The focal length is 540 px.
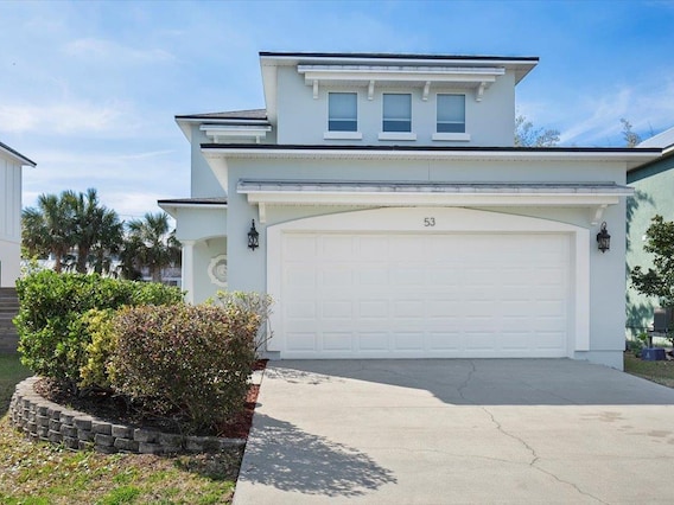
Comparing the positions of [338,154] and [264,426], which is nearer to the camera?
[264,426]

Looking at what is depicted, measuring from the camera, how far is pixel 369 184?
9.99 metres

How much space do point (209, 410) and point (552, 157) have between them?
809 centimetres

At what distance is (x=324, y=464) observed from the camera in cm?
485

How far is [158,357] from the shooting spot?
507 centimetres

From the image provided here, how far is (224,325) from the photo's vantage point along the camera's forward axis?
528cm

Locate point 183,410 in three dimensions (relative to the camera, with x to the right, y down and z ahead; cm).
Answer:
(-159, 164, 556)

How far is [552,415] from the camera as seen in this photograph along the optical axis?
6.49 meters

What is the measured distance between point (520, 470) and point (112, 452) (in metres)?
3.87

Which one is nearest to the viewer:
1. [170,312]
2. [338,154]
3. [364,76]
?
[170,312]

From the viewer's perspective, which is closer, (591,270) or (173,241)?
(591,270)

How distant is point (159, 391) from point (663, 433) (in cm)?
535

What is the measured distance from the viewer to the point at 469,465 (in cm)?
486

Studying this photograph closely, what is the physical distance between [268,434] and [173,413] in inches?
41.6

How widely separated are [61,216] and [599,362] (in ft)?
78.0

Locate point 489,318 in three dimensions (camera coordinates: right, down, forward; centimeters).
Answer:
(296, 128, 1047)

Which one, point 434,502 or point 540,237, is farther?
point 540,237

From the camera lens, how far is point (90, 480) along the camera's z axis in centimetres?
471

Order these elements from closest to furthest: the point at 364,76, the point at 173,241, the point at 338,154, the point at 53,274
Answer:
the point at 53,274, the point at 338,154, the point at 364,76, the point at 173,241

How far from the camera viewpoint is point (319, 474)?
4.62 metres

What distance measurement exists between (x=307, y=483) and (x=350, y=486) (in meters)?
0.36

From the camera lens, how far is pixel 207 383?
5188 mm

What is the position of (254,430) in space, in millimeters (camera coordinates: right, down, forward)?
(-875, 1893, 5696)
